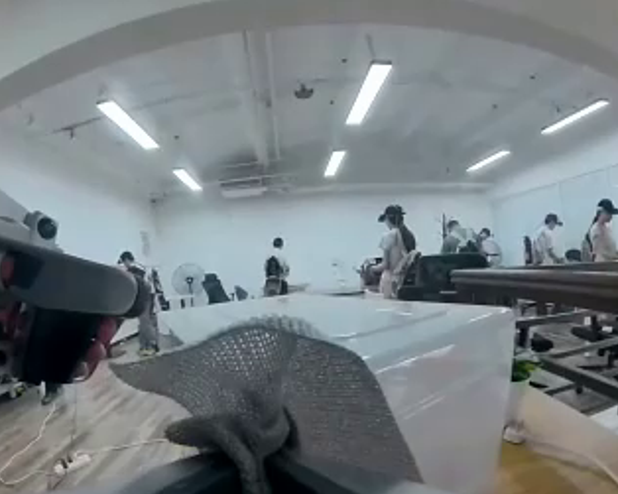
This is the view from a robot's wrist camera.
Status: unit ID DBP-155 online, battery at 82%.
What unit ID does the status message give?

DBP-155

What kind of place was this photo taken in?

It was taken in a large indoor workspace with white walls and ceiling lights.

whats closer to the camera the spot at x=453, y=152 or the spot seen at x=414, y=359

The spot seen at x=414, y=359.

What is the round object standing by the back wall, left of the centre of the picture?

It is an electric fan.

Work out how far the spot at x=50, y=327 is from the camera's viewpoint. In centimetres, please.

15 centimetres.

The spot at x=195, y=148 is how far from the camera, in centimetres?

502 centimetres.

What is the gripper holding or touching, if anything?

A grey mesh cloth

